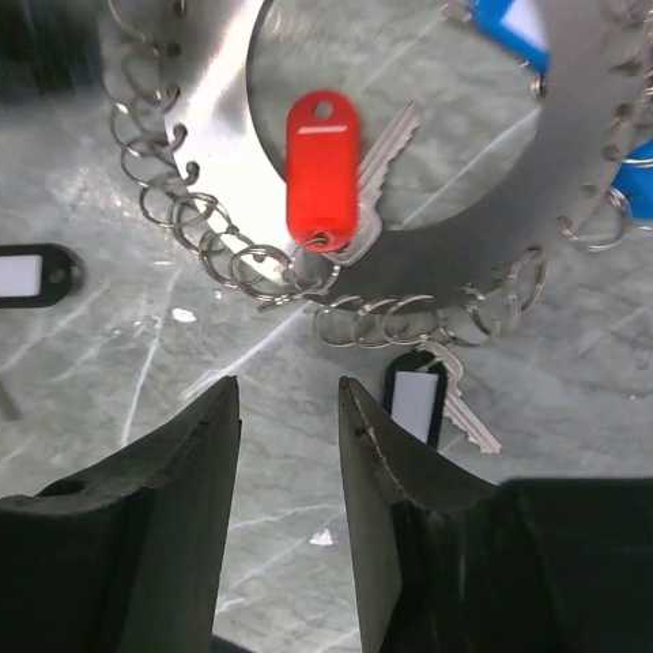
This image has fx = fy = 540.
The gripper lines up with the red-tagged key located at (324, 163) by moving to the right.
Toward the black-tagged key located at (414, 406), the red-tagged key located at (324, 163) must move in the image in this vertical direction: down.
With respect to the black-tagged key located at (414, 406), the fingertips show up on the left side of the frame.
